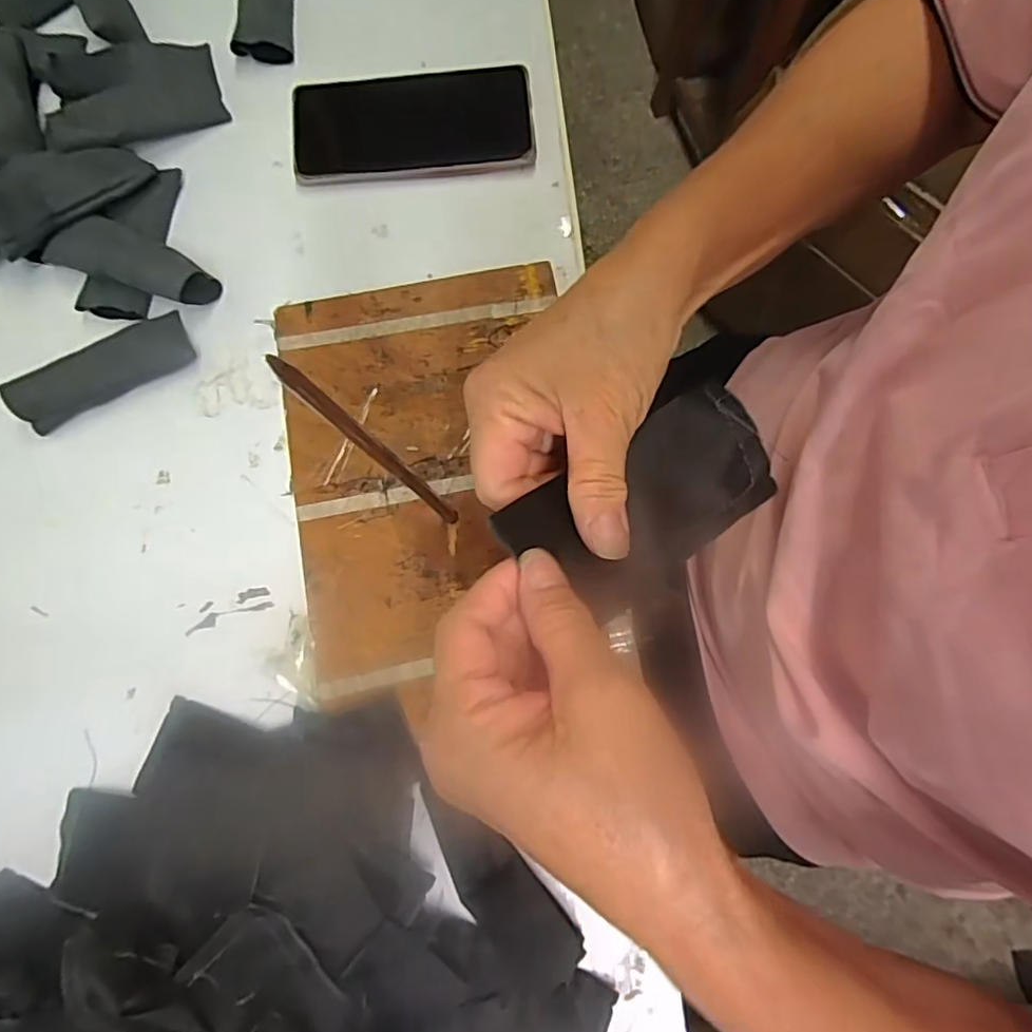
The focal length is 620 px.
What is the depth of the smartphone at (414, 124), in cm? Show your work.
Edge pixels: (292, 138), (532, 115)
Physical size parallel to the image plane ≈ 16.4 cm
Size in the image = √((532 - 292)² + (138 - 115)²) = 241 px
Depth = focal length · physical size / size in the image = 620 · 16.4 / 241 = 42.2 cm
